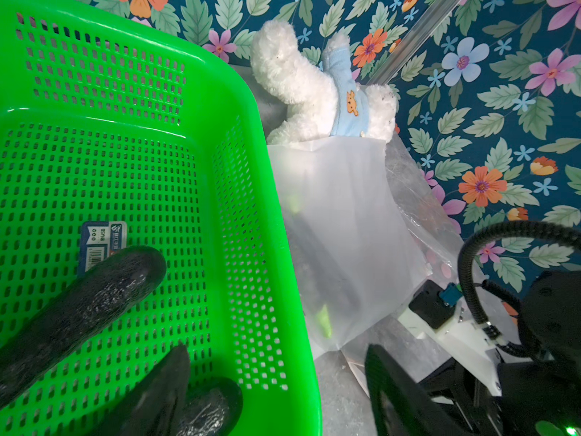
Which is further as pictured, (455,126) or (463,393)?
(455,126)

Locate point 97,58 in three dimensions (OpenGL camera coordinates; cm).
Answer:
(-18.4, 14.2, -22.5)

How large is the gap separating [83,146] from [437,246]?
586 millimetres

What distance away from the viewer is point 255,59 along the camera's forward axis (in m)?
0.313

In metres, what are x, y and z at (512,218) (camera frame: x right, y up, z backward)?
(0.489, -0.001, -0.554)

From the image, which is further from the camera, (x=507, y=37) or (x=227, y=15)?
(x=507, y=37)

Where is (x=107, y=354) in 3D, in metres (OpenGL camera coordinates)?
(-0.147, -0.103, -0.189)

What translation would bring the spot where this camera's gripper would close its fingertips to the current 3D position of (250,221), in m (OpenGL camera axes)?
(-0.034, 0.048, -0.127)

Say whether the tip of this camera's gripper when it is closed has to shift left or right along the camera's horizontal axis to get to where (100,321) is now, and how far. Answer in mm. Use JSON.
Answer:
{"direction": "left", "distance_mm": 136}

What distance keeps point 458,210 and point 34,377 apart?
0.767 metres

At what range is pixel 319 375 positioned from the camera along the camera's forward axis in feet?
0.894

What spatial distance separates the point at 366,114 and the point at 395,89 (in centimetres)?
36.4

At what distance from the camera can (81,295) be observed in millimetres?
168

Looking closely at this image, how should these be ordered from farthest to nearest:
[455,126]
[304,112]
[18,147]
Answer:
[455,126], [304,112], [18,147]

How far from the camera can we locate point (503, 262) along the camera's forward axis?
580 millimetres

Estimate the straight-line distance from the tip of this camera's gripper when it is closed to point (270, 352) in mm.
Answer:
100

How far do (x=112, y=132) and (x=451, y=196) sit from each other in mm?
713

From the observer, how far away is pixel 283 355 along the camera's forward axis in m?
0.173

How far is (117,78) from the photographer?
0.244 meters

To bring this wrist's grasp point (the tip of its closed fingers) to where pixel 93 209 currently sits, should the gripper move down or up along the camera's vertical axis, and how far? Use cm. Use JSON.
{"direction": "up", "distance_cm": 5.8}

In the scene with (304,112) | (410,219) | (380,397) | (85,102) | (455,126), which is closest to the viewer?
(380,397)

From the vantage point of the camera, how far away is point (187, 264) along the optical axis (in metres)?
0.248

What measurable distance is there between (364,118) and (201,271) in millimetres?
345

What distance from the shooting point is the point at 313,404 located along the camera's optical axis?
159 millimetres

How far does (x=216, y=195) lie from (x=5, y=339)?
198 mm

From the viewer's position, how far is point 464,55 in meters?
0.564

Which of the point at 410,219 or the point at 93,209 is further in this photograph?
the point at 410,219
